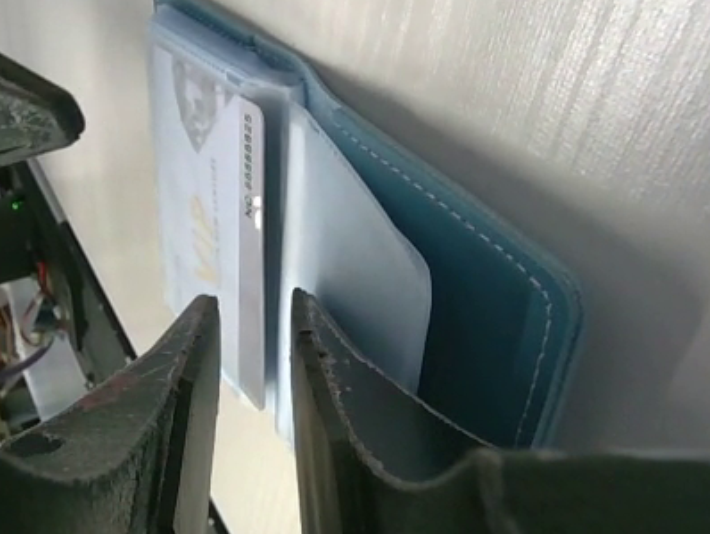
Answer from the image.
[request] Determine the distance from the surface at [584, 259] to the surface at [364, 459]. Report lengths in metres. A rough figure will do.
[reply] ~0.05m
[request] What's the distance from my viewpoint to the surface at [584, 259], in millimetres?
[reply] ~101mm
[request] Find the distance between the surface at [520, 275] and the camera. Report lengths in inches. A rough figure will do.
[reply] ~4in
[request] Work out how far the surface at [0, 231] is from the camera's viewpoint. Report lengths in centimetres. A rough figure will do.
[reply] ~46cm
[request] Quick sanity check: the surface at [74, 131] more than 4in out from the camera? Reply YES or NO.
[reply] YES
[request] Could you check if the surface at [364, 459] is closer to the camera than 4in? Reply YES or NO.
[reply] YES
